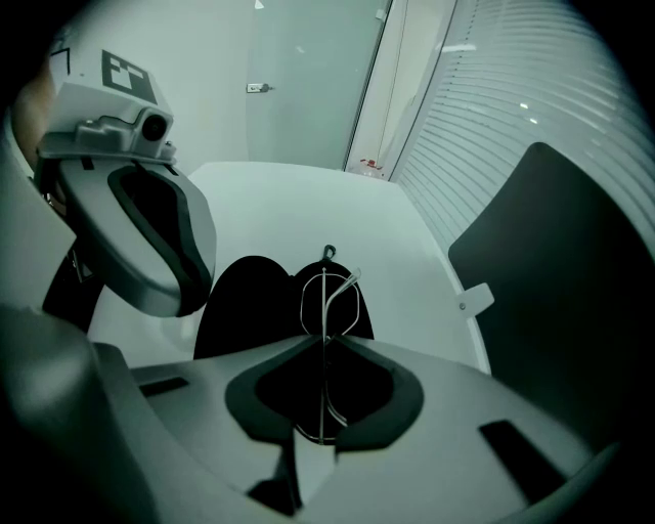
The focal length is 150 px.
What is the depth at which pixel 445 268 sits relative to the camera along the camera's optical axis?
0.781ft

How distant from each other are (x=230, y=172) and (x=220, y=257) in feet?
0.85

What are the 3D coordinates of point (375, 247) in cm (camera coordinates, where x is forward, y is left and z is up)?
(23.9, -7.5, 2.2)

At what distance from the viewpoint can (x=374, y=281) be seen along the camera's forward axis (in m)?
0.20

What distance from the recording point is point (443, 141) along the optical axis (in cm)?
24.7

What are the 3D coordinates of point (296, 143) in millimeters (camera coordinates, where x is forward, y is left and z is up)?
(1021, 250, 916)

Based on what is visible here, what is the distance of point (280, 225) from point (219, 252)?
3.93 inches

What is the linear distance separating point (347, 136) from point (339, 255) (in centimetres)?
121.9

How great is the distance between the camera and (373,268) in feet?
0.70

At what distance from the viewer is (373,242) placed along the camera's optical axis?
245 millimetres

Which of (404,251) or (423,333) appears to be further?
(404,251)

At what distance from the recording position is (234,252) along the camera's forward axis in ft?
0.64

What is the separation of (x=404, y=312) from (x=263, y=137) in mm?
1430

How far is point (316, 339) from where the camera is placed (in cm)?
9.9

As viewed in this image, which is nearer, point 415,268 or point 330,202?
point 415,268

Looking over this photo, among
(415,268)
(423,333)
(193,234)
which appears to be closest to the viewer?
(193,234)

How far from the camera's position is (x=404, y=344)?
15.6 cm
